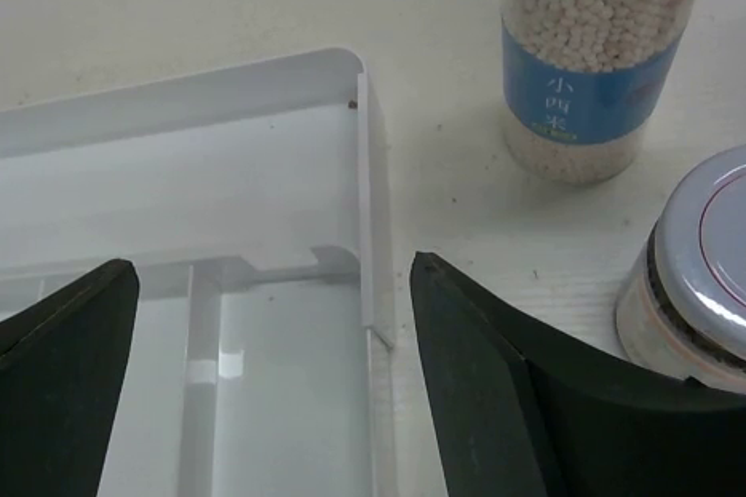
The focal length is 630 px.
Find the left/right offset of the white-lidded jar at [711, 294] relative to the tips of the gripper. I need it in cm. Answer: 11.4 cm right
